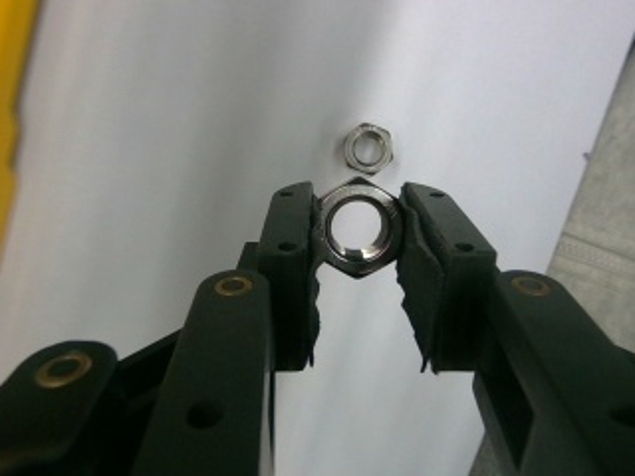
1. For this image, determine the depth of the hex nut at x=362, y=233.
Its depth is about 20.2 centimeters.
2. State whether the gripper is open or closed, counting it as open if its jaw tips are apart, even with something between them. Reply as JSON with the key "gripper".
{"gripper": "open"}
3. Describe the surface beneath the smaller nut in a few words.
a smooth white surface
4. Work out how far pixel x=126, y=324 is from the camera's viewpoint.
21.3 centimeters or so.
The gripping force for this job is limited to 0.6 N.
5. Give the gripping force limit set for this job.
0.6 N
6. Compute the depth of pixel x=383, y=131 in camera coordinates.
18.8 centimeters, roughly.
7. From where this photo was taken, how far away is pixel x=391, y=350?
Approximately 20.8 centimeters.
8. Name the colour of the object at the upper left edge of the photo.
yellow
